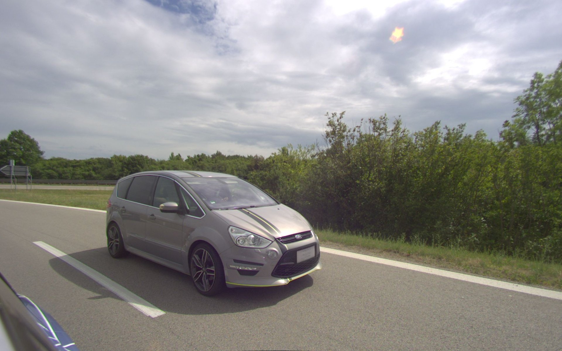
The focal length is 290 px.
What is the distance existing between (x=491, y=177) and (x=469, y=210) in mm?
1339

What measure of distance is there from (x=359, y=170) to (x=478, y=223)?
477cm

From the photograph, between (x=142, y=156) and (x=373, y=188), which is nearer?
(x=373, y=188)

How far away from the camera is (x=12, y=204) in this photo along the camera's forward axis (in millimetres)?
17492

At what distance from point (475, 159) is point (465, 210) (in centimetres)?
186

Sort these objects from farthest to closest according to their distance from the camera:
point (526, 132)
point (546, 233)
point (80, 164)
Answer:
point (80, 164)
point (526, 132)
point (546, 233)

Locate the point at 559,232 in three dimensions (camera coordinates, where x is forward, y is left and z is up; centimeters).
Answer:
(887, -861, -172)

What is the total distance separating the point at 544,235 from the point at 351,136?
24.6ft

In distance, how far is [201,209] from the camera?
4.58 metres

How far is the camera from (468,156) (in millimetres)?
9554

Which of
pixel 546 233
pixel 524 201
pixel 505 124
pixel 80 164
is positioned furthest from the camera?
pixel 80 164

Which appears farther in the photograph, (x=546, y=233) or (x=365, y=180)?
(x=365, y=180)

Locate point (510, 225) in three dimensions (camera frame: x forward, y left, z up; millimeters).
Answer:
(9712, -7776, -1644)

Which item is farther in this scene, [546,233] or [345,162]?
[345,162]

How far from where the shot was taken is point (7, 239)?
24.0 ft

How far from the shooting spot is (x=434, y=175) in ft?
34.0

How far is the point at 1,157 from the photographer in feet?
221

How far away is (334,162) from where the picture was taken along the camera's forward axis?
538 inches

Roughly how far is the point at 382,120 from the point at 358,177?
2497mm

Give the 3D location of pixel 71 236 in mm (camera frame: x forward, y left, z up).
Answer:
(7770, 5449, -1599)

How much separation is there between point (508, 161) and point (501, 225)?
7.06 ft

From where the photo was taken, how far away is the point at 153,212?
4.60 m

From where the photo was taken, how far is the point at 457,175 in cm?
1104
